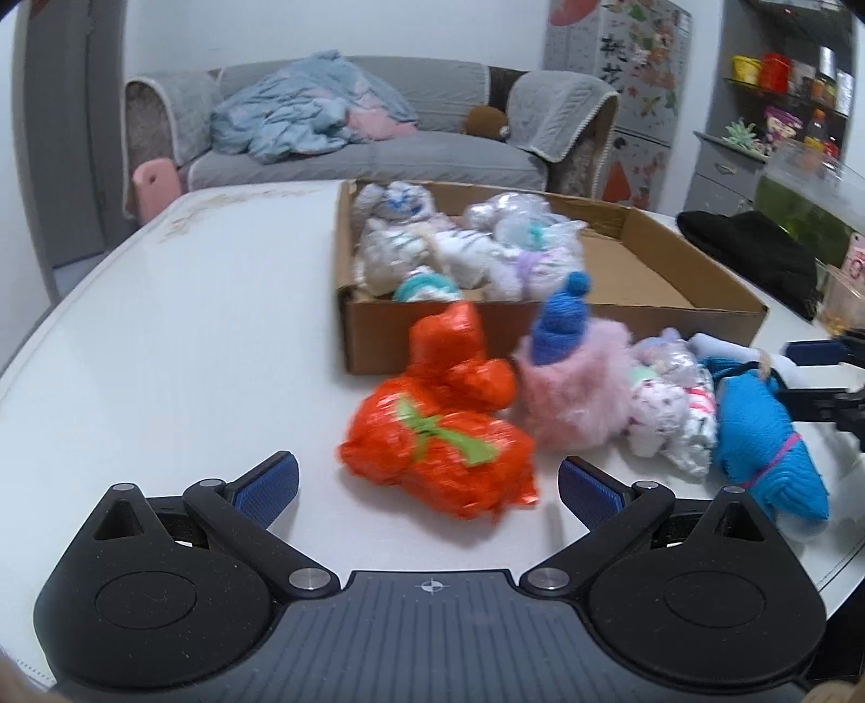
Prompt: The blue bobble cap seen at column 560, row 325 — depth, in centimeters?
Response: I'd estimate 16.2 centimeters.

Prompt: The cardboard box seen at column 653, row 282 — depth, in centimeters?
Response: I'd estimate 35.4 centimeters.

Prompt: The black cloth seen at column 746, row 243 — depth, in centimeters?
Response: I'd estimate 43.2 centimeters.

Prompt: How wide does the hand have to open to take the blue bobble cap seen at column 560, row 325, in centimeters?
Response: It's about 2.1 centimeters across.

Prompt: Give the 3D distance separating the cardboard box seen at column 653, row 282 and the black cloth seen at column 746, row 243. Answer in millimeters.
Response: Estimated: 260 millimeters.

